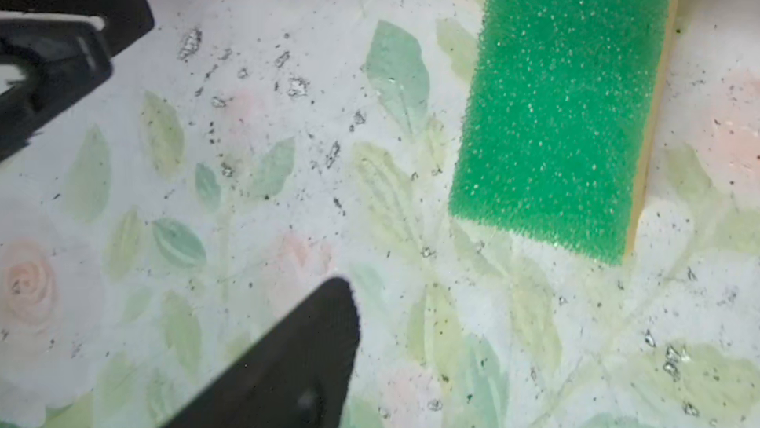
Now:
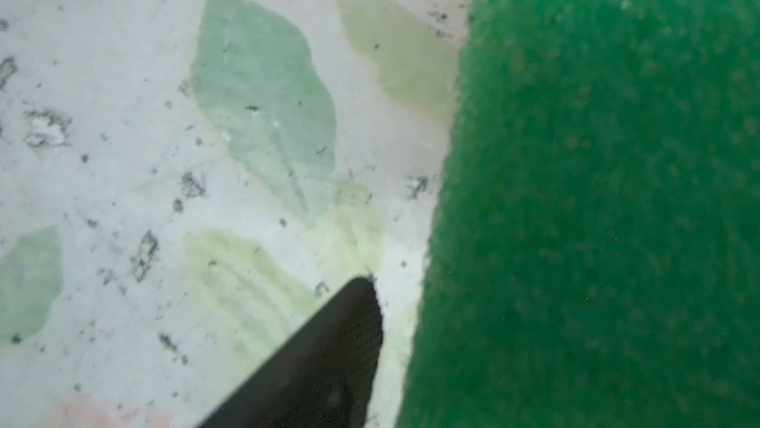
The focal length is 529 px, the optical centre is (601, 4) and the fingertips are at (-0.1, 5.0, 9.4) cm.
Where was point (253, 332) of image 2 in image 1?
[378, 199]
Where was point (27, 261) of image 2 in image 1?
[278, 155]
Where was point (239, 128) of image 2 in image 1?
[384, 89]
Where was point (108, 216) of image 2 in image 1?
[319, 132]
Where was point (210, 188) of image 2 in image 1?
[367, 119]
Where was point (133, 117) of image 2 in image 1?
[337, 82]
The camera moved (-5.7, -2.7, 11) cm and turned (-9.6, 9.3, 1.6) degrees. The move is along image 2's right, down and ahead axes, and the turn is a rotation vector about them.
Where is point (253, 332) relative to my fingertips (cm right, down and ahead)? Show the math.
Match in image 1: (378, 199)
Lens distortion: small
Without the rotation = (378, 199) rotated by (9.6, -9.3, -1.6) degrees = (287, 123)
Disparity in y = 123 - 332 = -209 px
Pixels from centre = 123 - 4 = 119 px
Depth = (focal length × move down - pixels from centre × move ahead) / disparity = (529 × (-2.7) - 119 × 11) / (-209) = (-1428.3 - 1309) / (-209) = -2737.3 / (-209) = 13.1 cm
Right of the camera ≈ -8.6 cm
Down from the camera ≈ 7.6 cm
Offset = (right, down, depth) - fingertips = (-8.6, 7.6, 13.1) - (-0.1, 5.0, 9.4) = (-8.5, 2.6, 3.7) cm
Between the fingers? no
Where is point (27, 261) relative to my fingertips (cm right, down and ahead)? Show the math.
Match in image 1: (278, 155)
Lens distortion: small
Without the rotation = (278, 155) rotated by (9.6, -9.3, -1.6) degrees = (165, 86)
Disparity in y = 86 - 261 = -175 px
Pixels from centre = 86 - 4 = 82 px
Depth = (focal length × move down - pixels from centre × move ahead) / disparity = (529 × (-2.7) - 82 × 11) / (-175) = (-1428.3 - 902) / (-175) = -2330.3 / (-175) = 13.3 cm
Right of the camera ≈ -14.5 cm
Down from the camera ≈ 6.0 cm
Offset = (right, down, depth) - fingertips = (-14.5, 6.0, 13.3) - (-0.1, 5.0, 9.4) = (-14.4, 1.0, 3.9) cm
Between the fingers? no
